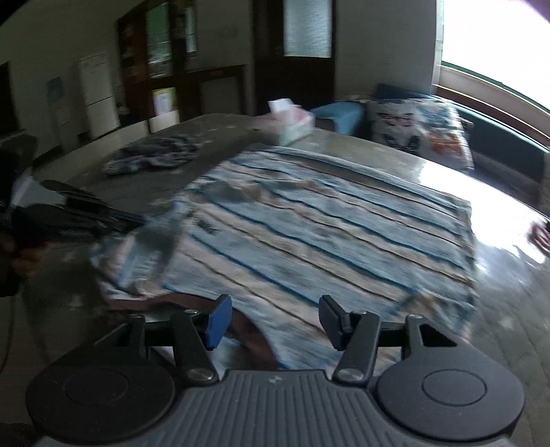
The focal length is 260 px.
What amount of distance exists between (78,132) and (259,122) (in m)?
4.360

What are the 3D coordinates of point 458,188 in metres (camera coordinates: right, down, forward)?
(0.355, -0.095, 0.392)

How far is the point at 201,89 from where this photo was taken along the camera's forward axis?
2629mm

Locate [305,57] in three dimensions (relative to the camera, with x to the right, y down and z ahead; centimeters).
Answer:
(28.5, -171.2, 196.3)

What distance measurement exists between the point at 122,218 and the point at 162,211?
89 millimetres

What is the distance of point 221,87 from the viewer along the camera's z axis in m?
2.453

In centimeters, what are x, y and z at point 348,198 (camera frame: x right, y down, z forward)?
(10.6, -5.5, 35.3)

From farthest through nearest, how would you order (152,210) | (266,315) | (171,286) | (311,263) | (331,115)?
(331,115) > (152,210) > (311,263) > (171,286) > (266,315)

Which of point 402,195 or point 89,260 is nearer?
point 89,260

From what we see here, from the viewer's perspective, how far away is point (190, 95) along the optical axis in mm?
2714

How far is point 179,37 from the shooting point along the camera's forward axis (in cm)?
246.5

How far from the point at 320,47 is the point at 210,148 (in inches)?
90.13

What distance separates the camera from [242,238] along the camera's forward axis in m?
0.290

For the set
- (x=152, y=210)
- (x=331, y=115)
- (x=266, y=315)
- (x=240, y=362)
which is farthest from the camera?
(x=331, y=115)

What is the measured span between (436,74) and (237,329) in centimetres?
211.6

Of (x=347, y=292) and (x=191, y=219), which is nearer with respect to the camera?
(x=347, y=292)

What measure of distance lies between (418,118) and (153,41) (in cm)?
435.1

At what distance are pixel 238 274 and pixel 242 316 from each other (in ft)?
0.168

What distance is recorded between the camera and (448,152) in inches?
45.18

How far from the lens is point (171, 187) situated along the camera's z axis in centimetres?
38.8

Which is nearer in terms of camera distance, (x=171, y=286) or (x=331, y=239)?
(x=171, y=286)

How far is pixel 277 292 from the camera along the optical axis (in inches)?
9.08

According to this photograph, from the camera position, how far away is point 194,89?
2.647 meters
